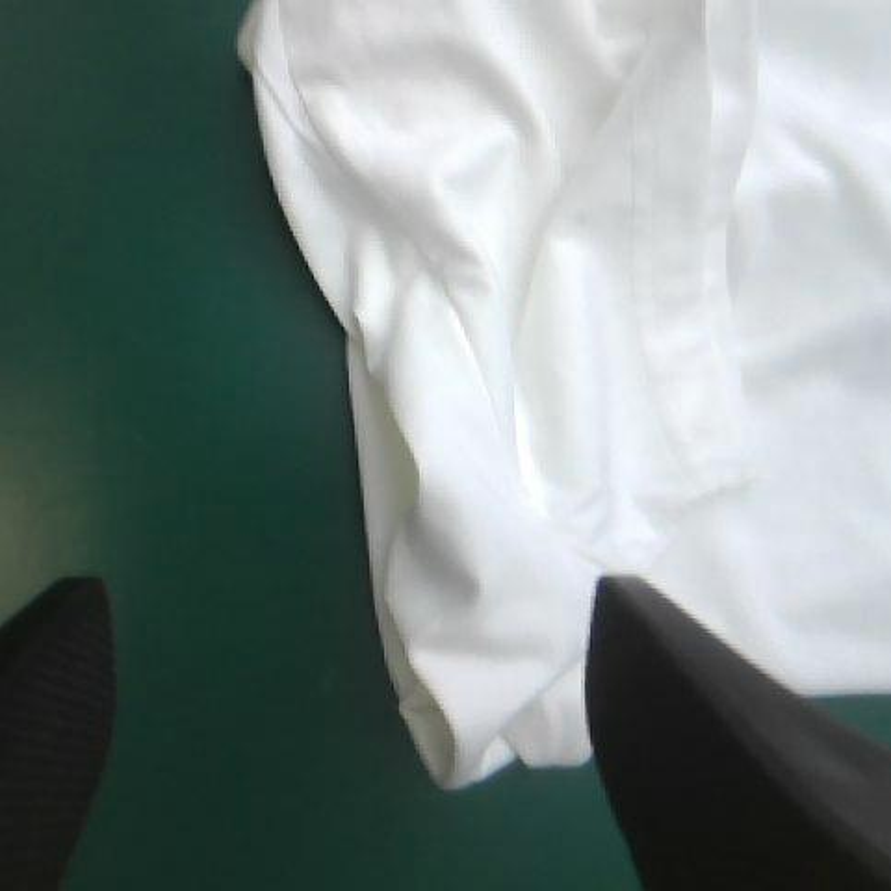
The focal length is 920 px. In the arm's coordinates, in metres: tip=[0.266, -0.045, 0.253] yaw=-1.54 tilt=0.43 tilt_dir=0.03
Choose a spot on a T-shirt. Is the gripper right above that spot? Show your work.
T-shirt: at (624, 242)
Where the gripper would land: (352, 533)
Gap right in the picture ~ 0.086 m
Gap up in the picture ~ 0.087 m
Picture right, in the arm's axes = (cos(yaw), sin(yaw)) = (cos(-1.54), sin(-1.54)) = (0.031, -1.000)
Picture up, in the arm's axes = (-sin(yaw), cos(yaw)) = (1.000, 0.031)
Move = gap right * picture right + gap up * picture up = 0.086 * (0.031, -1.000) + 0.087 * (1.000, 0.031) = (0.090, -0.083) m
New position = tip + move = (0.266, -0.045) + (0.090, -0.083) = (0.356, -0.128) m
Distance to move = sqrt(0.090**2 + (-0.083)**2) = 0.122 m
Lined up (within 0.02 m)? 0.122 >= 0.02, so no
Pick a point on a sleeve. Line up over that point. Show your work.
Sleeve: at (505, 175)
Where the gripper would land: (352, 533)
Gap right in the picture ~ 0.051 m
Gap up in the picture ~ 0.112 m
Picture right, in the arm's axes = (cos(yaw), sin(yaw)) = (cos(-1.54), sin(-1.54)) = (0.031, -1.000)
Picture up, in the arm's axes = (-sin(yaw), cos(yaw)) = (1.000, 0.031)
Move = gap right * picture right + gap up * picture up = 0.051 * (0.031, -1.000) + 0.112 * (1.000, 0.031) = (0.114, -0.048) m
New position = tip + move = (0.266, -0.045) + (0.114, -0.048) = (0.380, -0.093) m
Distance to move = sqrt(0.114**2 + (-0.048)**2) = 0.124 m
Lined up before moving (within 0.02 m)? 0.124 >= 0.02, so no
